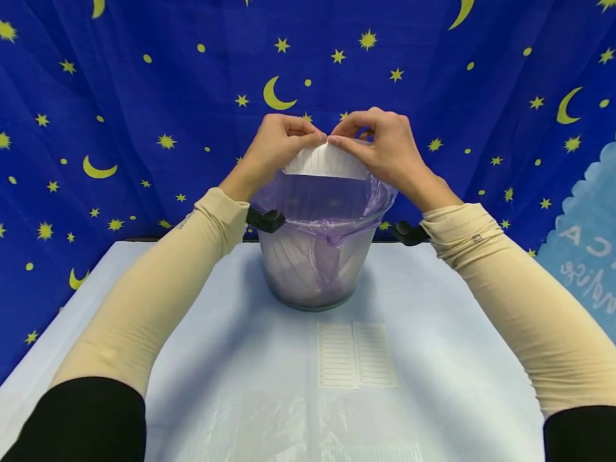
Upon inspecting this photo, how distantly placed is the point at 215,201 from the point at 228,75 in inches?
14.93

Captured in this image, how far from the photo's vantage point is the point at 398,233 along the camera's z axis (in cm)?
40.6

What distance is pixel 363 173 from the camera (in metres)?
0.466

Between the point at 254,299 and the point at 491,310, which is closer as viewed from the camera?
the point at 491,310

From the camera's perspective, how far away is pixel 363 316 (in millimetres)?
648

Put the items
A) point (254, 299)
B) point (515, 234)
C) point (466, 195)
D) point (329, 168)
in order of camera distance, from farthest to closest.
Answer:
1. point (466, 195)
2. point (515, 234)
3. point (254, 299)
4. point (329, 168)

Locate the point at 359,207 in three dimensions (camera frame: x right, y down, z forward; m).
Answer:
(0.113, -0.057, 0.672)

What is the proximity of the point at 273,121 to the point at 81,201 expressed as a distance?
1.865 ft

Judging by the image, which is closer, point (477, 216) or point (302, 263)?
point (477, 216)

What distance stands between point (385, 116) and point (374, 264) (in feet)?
1.667

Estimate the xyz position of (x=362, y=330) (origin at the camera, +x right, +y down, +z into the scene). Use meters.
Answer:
(0.109, 0.223, 0.615)

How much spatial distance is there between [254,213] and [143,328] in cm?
18.7

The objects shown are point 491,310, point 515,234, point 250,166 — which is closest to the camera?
point 491,310

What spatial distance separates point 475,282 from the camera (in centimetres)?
33.0

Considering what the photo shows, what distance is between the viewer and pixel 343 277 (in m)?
0.615

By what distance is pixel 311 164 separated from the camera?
17.33 inches

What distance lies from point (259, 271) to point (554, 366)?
0.579m

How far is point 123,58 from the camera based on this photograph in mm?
563

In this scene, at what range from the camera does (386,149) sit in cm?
37.0

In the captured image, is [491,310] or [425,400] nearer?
[491,310]

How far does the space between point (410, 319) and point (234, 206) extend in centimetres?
48.4

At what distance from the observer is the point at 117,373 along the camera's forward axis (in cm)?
25.5

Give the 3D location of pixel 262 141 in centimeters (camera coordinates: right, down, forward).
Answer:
(-6.0, -13.0, 39.4)
